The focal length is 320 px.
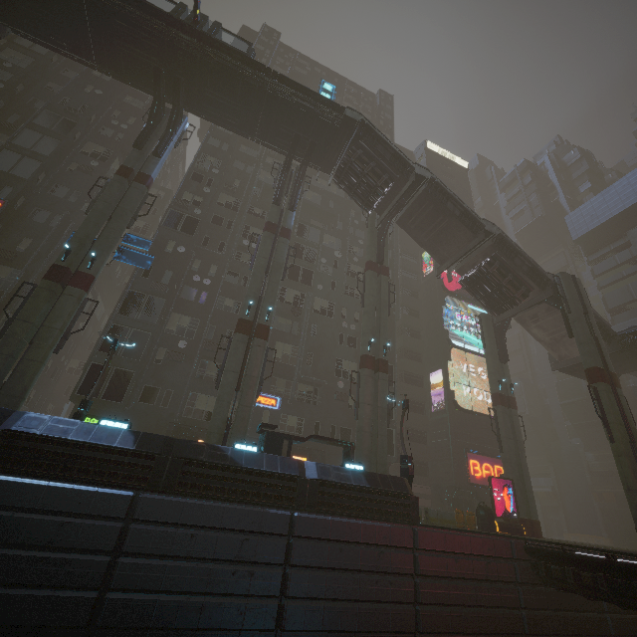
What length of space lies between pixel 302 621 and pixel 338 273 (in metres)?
28.7

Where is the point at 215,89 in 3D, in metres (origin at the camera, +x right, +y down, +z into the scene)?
(-7.73, -17.22, 23.91)

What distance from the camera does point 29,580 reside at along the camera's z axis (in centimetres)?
963

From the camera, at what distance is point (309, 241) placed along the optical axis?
115 ft

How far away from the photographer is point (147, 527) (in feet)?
36.9

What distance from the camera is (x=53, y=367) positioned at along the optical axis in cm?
3158

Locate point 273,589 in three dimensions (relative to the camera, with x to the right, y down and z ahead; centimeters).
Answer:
(-168, 1005, 1180)

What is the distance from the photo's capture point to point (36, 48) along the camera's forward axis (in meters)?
31.1

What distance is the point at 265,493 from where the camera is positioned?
1380 cm

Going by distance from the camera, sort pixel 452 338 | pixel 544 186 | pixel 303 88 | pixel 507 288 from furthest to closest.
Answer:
pixel 544 186 > pixel 452 338 > pixel 507 288 > pixel 303 88

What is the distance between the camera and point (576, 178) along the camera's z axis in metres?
64.6

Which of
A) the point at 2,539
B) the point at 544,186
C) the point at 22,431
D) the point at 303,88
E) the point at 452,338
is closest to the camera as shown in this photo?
the point at 2,539

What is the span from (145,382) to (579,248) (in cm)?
7039

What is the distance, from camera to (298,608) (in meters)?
11.8

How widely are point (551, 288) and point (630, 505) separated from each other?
50.7ft

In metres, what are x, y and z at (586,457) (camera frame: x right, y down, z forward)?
(39.06, 20.22, 46.38)

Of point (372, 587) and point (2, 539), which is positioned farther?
point (372, 587)

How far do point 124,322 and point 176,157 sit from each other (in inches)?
1534

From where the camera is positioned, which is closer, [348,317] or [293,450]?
[293,450]

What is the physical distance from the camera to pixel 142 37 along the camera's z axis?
21.7m

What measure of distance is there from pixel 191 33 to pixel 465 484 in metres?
41.4

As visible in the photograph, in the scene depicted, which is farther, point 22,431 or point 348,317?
point 348,317

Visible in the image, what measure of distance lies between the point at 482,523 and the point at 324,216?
33608mm
